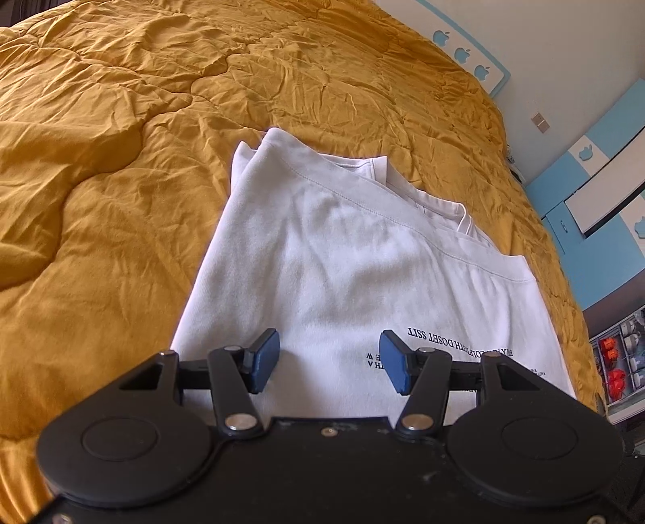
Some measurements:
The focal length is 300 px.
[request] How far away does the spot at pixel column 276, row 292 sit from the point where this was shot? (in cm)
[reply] 18.3
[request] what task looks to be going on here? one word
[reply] folding
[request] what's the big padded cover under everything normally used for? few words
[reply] keeping warm in bed
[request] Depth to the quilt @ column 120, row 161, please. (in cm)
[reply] 18.5
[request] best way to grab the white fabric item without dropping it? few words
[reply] pinch all the layers together
